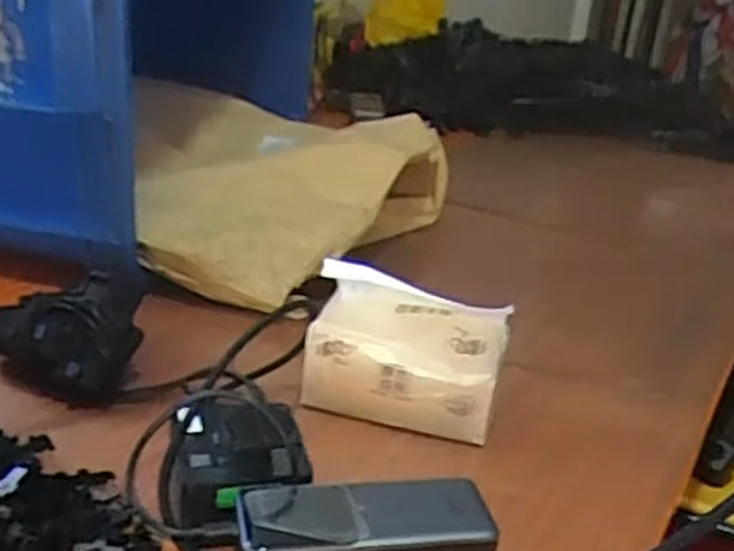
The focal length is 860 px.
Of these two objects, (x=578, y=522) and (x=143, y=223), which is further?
(x=143, y=223)

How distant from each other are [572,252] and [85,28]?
607 millimetres

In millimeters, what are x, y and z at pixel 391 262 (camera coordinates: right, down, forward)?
(29, -14, 1007)

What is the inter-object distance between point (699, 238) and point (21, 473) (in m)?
0.95

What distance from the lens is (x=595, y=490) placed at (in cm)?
56.1

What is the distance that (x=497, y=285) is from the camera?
1.04 metres

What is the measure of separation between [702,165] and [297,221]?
3.114 feet

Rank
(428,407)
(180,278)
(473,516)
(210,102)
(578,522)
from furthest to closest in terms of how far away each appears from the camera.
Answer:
(210,102), (180,278), (428,407), (578,522), (473,516)

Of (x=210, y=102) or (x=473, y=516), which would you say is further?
(x=210, y=102)

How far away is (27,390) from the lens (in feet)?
1.99

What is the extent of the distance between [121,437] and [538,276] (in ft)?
2.02

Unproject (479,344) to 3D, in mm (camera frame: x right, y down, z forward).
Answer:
(78, 48, 589)

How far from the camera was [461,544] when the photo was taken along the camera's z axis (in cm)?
42.2

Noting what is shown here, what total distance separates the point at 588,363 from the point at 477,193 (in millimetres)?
517

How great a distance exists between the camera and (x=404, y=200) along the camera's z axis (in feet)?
3.25

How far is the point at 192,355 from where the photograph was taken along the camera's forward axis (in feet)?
2.30

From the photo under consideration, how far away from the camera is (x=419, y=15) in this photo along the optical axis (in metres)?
2.09

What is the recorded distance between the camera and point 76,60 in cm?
68.7

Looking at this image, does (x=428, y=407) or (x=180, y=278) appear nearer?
(x=428, y=407)

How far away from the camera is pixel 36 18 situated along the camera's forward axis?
27.20 inches

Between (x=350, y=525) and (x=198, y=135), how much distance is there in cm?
76.1

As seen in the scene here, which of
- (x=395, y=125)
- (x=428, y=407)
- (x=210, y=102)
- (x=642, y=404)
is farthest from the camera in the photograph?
(x=210, y=102)

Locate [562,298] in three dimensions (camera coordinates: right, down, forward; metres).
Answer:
(0.237, 0.029, 1.037)
